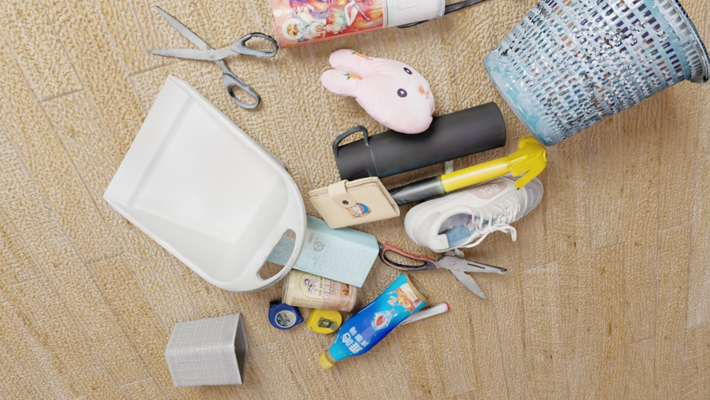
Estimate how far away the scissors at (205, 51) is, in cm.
67.2
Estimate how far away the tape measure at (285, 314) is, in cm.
86.7
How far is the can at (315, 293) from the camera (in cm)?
83.5
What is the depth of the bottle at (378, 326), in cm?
87.2
